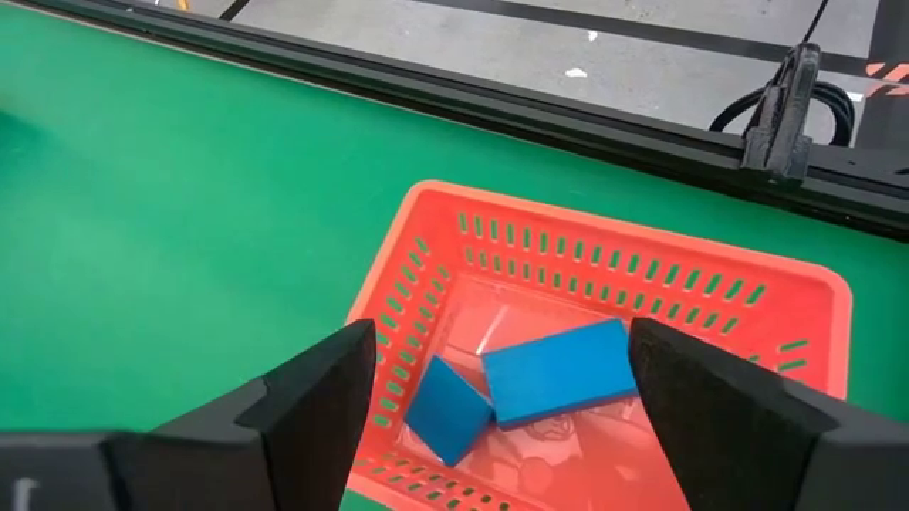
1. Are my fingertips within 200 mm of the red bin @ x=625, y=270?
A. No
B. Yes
B.
